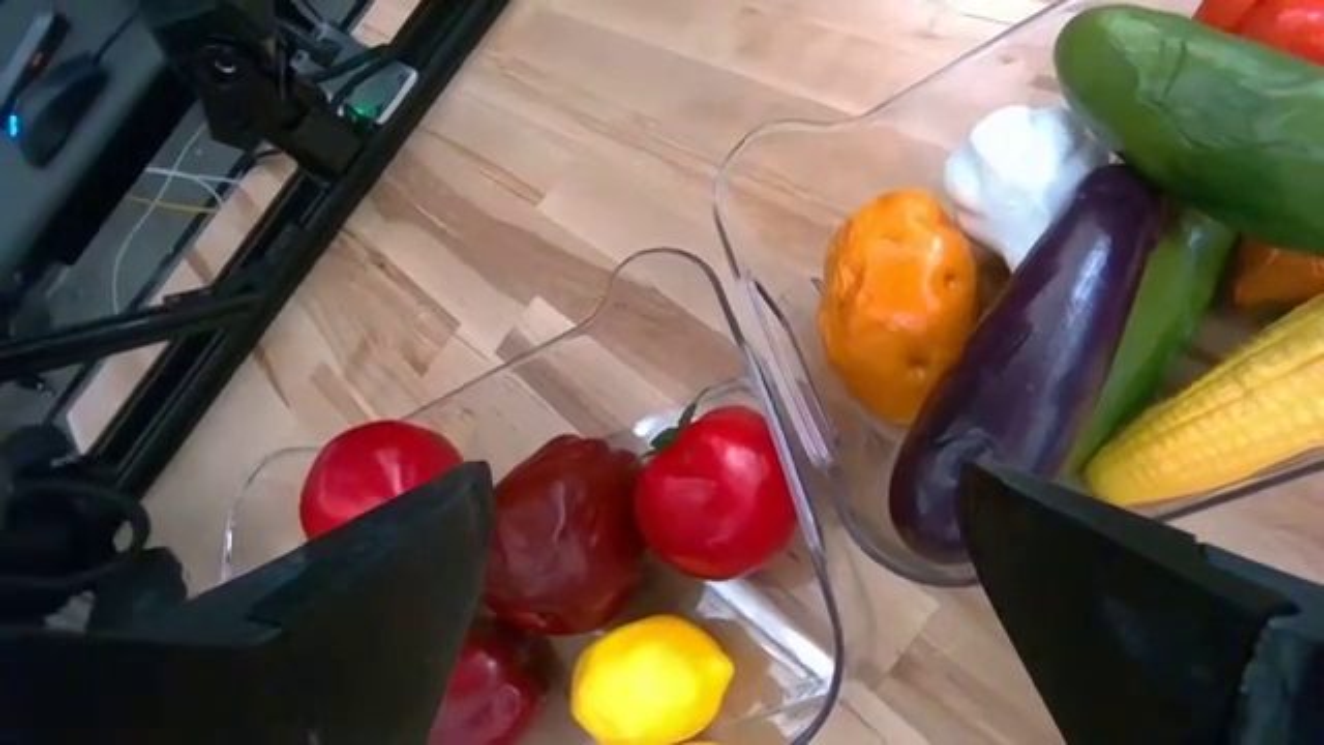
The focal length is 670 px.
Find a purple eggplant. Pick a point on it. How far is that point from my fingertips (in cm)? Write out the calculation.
Where the fingertips would meet: at (738, 491), depth ≈ 10.9 cm
Purple eggplant: at (1008, 404), depth ≈ 19.9 cm
Forward = object depth - fingertip depth = 19.9 - 10.9 = 9.0 cm
Right of the fingertips ≈ 8.9 cm
Down from the fingertips ≈ -1.0 cm
Total distance = sqrt(forward^2 + right^2 + down^2) = sqrt(9.0^2 + 8.9^2 + (-1.0)^2) = 12.7 cm
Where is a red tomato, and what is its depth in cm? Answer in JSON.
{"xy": [383, 456], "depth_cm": 27.4}
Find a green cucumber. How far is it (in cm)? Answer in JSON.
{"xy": [1202, 104], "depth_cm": 18.7}
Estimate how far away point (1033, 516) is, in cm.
8.7
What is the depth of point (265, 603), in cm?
6.2
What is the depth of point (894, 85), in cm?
35.1
